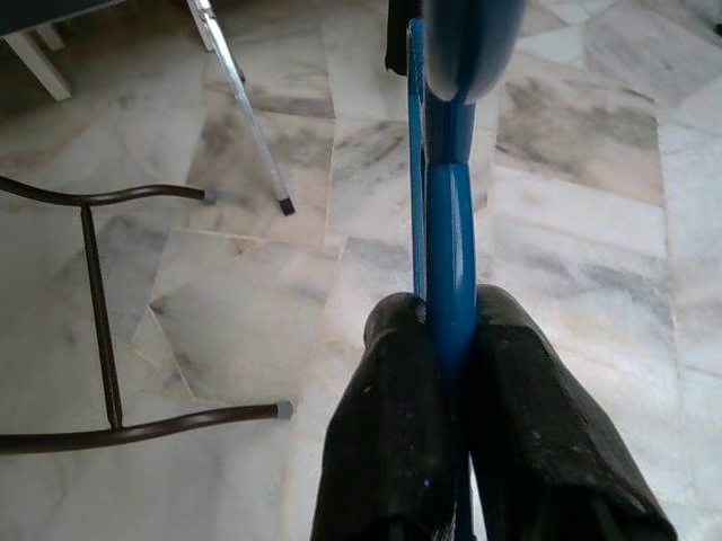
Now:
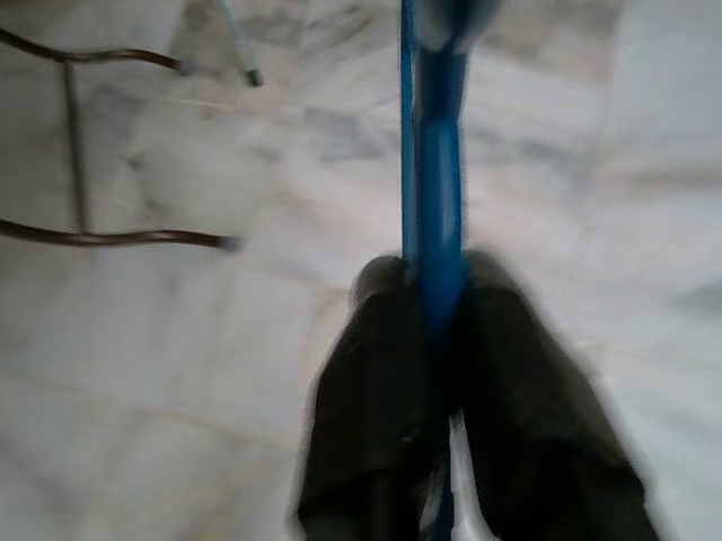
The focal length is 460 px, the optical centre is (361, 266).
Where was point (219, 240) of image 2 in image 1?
[268, 409]
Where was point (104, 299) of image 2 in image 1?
[129, 483]
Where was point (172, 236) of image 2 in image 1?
[216, 416]
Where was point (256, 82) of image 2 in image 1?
[289, 210]
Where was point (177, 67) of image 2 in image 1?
[201, 196]
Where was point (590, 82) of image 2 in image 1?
[648, 198]
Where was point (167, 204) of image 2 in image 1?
[200, 360]
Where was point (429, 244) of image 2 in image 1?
on the gripper
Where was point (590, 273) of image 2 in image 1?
[699, 424]
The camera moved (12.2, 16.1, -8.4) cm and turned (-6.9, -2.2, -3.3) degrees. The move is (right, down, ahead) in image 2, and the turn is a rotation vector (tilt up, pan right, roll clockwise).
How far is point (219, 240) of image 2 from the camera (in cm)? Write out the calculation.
Same point in image 1: (268, 409)
Lens distortion: small
With the camera's turn undone = (268, 409) rotated by (6.9, 2.2, 3.3) degrees = (282, 345)
Parallax in y = 345 - 240 = 105 px
Pixels from centre = 345 - 266 = 79 px
Depth = (focal length * move down - pixels from centre * move ahead) / parallax = (460 * 16.1 - 79 * (-8.4)) / 105 = (7406 - (-663.6)) / 105 = 8069.6 / 105 = 76.9 cm
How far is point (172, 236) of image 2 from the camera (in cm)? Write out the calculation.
Same point in image 1: (216, 416)
Lens distortion: small
With the camera's turn undone = (216, 416) rotated by (6.9, 2.2, 3.3) degrees = (233, 348)
Parallax in y = 348 - 236 = 112 px
Pixels from centre = 348 - 266 = 82 px
Depth = (focal length * move down - pixels from centre * move ahead) / parallax = (460 * 16.1 - 82 * (-8.4)) / 112 = (7406 - (-688.8)) / 112 = 8094.8 / 112 = 72.3 cm
